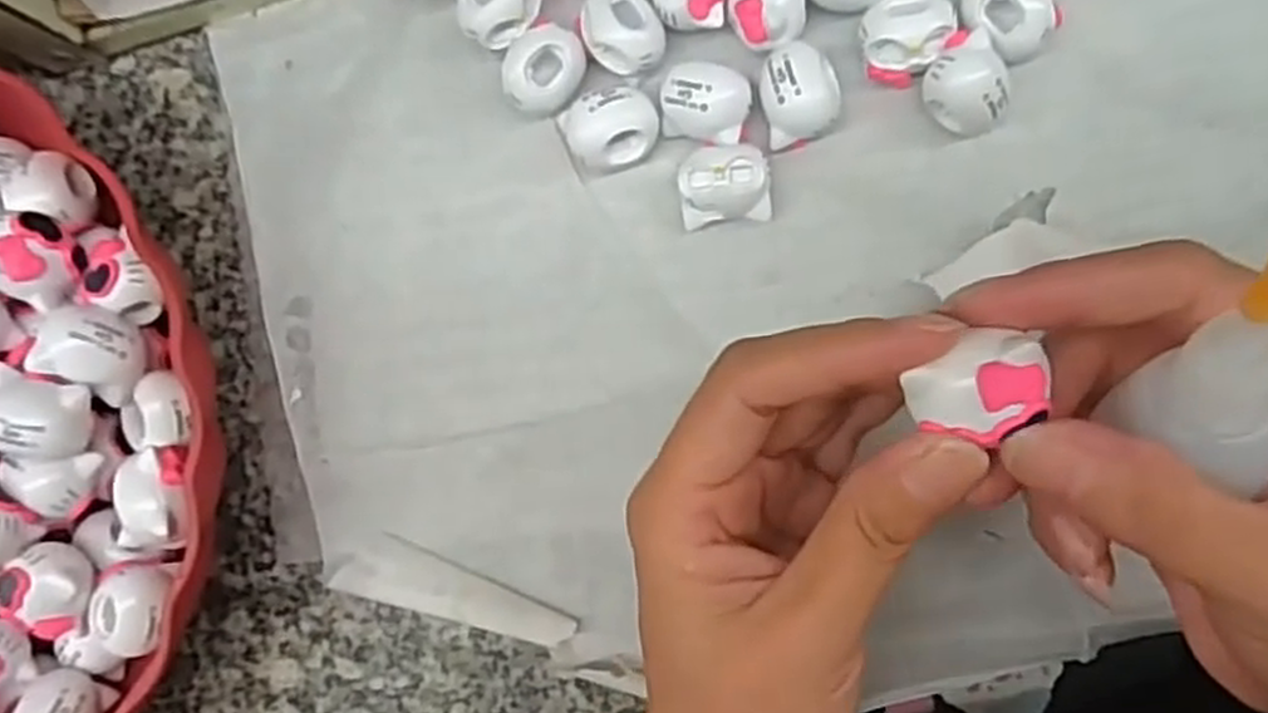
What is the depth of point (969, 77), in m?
0.24
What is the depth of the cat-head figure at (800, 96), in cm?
25.9
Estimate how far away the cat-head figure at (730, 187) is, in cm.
26.2
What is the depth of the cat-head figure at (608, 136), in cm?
26.4
